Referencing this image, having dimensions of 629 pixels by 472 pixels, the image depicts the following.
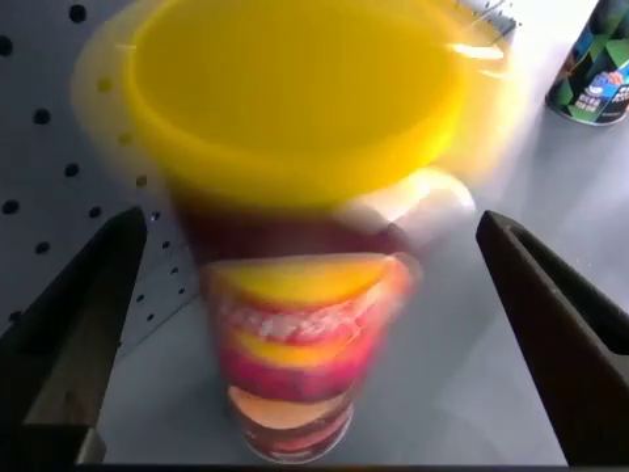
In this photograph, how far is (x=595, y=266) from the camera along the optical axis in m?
0.306

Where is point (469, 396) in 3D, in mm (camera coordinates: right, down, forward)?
(88, 92, 247)

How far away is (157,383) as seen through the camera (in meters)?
0.251

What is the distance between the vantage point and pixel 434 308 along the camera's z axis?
0.283 meters

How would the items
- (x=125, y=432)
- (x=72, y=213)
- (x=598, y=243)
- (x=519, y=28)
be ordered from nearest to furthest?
(x=72, y=213) → (x=125, y=432) → (x=598, y=243) → (x=519, y=28)

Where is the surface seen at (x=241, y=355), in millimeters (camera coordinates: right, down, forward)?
(-21, 35, 122)

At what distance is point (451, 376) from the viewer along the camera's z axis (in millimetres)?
253

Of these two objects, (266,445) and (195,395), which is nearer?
(266,445)

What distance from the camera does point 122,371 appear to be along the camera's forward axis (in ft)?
0.838

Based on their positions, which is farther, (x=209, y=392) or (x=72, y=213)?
(x=209, y=392)

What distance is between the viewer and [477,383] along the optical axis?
252mm

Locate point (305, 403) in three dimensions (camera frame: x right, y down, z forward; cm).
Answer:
(-0.3, 5.6, 14.2)

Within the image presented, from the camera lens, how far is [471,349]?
0.870 ft

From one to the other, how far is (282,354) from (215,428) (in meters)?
0.152

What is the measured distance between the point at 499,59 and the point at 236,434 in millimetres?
451

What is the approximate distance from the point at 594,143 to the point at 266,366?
39.0cm

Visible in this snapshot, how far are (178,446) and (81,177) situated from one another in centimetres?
15.5

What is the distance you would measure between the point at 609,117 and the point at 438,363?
29.2 cm

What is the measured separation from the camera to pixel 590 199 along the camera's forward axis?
0.347 meters

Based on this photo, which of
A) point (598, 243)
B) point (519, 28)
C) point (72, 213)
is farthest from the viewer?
point (519, 28)

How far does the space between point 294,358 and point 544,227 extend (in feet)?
0.912

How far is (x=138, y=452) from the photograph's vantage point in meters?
0.227

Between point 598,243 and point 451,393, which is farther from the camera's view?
point 598,243
